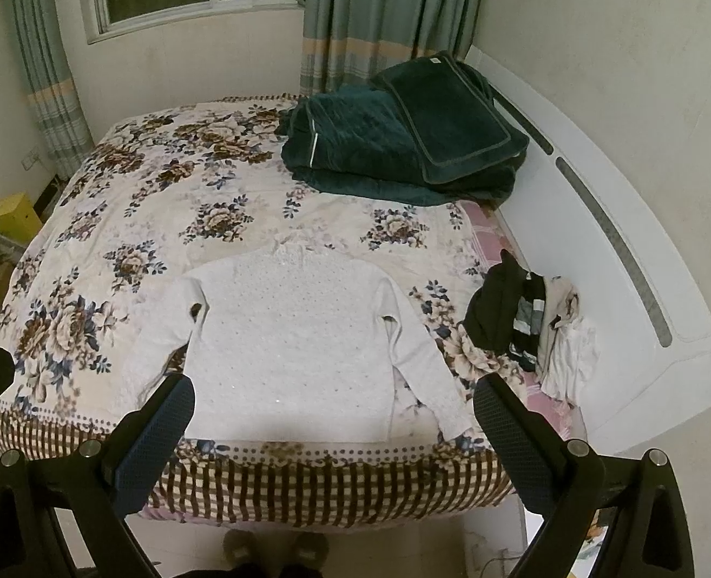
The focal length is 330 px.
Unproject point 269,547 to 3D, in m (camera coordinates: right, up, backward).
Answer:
(-0.185, -0.598, -0.572)

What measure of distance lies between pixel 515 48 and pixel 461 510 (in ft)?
3.91

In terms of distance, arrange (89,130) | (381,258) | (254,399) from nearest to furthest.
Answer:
(254,399), (381,258), (89,130)

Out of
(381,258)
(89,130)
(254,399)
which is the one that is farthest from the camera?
(89,130)

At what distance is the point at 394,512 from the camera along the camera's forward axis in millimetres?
418

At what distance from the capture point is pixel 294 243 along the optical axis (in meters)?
0.67

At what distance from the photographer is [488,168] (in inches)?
28.54

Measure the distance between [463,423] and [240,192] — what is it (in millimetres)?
688

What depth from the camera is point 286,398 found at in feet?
1.58

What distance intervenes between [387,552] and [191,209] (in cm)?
98.4

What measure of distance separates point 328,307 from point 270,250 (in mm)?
176

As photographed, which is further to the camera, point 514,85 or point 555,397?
point 514,85

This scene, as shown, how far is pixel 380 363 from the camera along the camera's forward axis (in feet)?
1.76

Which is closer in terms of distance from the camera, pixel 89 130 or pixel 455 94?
pixel 455 94

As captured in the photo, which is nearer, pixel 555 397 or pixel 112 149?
pixel 555 397

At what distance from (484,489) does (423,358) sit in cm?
25.2

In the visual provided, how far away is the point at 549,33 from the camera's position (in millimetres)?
583

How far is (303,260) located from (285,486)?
1.367 ft

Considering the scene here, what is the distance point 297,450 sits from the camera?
0.44m

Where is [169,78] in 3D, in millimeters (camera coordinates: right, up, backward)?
(-775, 881, -1022)

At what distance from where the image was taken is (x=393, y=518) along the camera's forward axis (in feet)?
1.39

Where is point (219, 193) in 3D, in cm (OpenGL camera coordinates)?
(-32.9, 23.1, -73.8)

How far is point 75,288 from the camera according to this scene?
1.725ft
